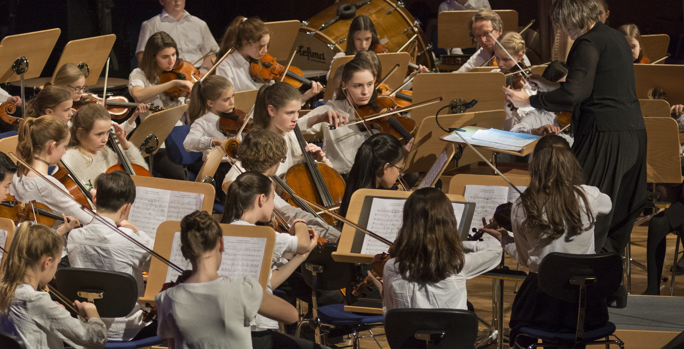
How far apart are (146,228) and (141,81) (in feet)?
13.0

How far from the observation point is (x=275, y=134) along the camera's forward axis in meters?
8.15

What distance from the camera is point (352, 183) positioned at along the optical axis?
26.8 ft

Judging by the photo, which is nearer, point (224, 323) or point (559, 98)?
point (224, 323)

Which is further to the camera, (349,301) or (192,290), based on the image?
(349,301)

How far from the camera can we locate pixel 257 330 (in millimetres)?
6323

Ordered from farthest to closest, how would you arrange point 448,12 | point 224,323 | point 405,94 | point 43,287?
point 448,12 → point 405,94 → point 43,287 → point 224,323

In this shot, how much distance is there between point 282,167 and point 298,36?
599 cm

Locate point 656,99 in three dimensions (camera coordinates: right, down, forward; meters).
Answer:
(1.56, -0.37, 10.22)

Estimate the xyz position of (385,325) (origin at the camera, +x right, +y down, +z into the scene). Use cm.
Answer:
(12, 43, 584)

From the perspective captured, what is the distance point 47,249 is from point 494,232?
5.96ft

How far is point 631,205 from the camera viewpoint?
8571 millimetres

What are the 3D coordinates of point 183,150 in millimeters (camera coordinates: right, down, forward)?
(-817, -123, 10576)

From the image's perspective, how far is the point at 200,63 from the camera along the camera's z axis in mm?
13470

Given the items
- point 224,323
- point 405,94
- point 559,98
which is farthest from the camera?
point 405,94

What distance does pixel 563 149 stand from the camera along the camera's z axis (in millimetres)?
6824

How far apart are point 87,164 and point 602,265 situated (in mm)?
3250

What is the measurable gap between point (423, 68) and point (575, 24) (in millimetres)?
4348

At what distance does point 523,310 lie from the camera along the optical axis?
6873 mm

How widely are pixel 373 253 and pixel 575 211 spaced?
73 cm

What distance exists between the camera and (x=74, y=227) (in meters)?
7.73

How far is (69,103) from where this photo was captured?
30.8 feet

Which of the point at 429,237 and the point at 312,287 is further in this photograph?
the point at 312,287
